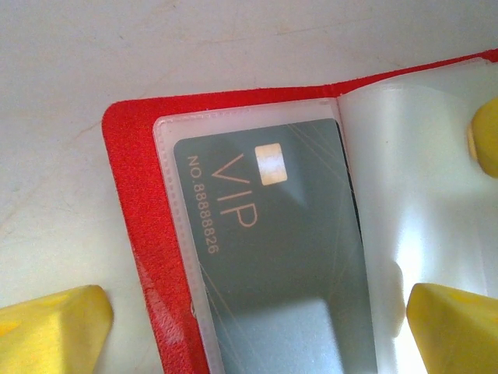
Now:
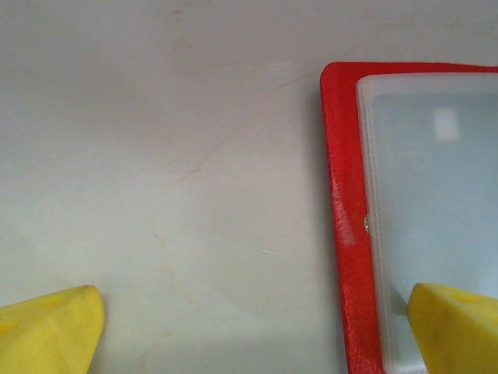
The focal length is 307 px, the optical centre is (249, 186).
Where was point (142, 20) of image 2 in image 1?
out of view
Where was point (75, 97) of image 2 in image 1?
out of view
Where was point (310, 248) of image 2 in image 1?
[136, 309]
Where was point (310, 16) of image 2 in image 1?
[111, 44]
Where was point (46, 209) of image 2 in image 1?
out of view
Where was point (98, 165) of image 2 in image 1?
out of view
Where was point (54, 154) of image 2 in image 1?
out of view
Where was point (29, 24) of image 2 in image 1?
out of view
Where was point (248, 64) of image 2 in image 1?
[40, 111]
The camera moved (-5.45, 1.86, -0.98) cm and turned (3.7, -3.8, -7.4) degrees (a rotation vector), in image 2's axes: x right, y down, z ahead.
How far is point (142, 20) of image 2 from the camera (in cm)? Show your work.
In image 1: out of view, so can't triangulate
Depth by eye ≈ 10.6 cm
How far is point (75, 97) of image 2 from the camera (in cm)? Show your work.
In image 1: out of view, so can't triangulate
Depth by eye ≈ 10.2 cm
